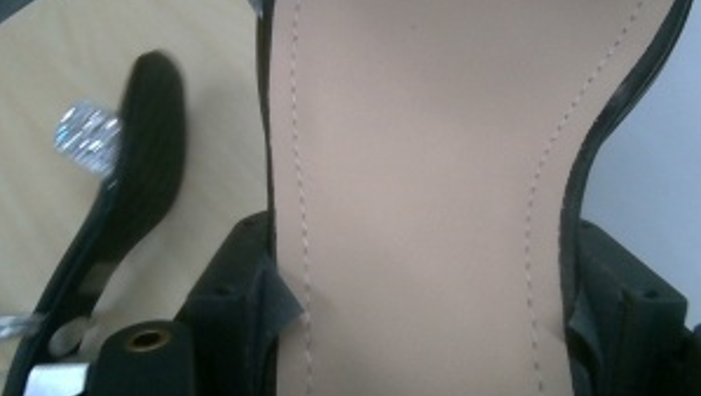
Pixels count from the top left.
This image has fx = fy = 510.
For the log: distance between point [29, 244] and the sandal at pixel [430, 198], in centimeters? 36.7cm
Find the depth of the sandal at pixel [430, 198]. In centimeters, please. 8.2cm
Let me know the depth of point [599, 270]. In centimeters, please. 7.6cm
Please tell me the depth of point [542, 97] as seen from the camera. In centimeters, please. 8.2cm
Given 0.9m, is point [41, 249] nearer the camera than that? yes
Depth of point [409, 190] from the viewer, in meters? 0.082m
